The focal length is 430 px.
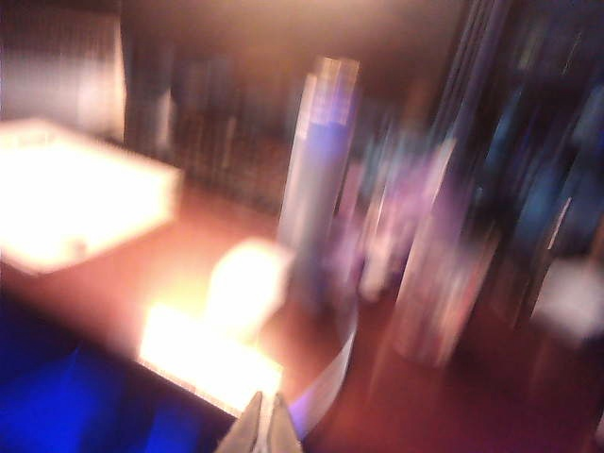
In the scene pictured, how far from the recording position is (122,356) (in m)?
0.369

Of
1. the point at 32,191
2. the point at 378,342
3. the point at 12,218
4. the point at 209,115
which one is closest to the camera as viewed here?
the point at 378,342

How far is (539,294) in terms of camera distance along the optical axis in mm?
581

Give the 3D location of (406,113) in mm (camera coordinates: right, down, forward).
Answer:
(169, -201, 755)

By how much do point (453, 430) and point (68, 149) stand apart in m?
0.661

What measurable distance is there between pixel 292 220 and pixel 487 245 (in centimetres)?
22.1

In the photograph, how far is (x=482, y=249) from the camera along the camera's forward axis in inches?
17.52

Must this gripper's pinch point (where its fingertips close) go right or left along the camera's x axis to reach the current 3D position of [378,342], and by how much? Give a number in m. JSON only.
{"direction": "right", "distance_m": 0.077}

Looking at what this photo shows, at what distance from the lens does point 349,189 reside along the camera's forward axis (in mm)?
721

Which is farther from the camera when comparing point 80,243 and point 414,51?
point 414,51

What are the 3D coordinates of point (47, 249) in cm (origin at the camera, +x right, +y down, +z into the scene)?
(-26.4, 2.2, 43.3)

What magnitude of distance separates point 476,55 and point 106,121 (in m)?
0.722

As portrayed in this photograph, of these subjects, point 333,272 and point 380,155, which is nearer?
point 333,272

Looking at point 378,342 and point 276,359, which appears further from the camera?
point 378,342

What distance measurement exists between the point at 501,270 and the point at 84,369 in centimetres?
54.8

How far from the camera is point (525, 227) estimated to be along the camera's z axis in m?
0.755

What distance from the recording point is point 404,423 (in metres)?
0.337

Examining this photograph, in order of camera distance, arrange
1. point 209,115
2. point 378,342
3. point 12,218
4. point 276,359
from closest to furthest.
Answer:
1. point 276,359
2. point 378,342
3. point 12,218
4. point 209,115

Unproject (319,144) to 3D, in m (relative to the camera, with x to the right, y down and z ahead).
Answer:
(0.010, -0.092, 0.475)

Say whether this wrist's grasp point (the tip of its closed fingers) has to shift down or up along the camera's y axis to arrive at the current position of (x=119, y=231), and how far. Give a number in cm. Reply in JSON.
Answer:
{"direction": "up", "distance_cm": 3.3}

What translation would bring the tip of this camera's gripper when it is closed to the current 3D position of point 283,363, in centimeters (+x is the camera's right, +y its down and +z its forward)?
(-1.3, 7.9, 27.3)

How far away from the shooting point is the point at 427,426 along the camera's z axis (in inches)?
13.35

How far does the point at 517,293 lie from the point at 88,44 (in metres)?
0.898

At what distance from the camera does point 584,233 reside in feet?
2.266

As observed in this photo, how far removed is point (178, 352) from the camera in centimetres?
35.5

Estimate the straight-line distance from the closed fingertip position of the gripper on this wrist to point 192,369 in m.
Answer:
0.277

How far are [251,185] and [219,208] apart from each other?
0.253ft
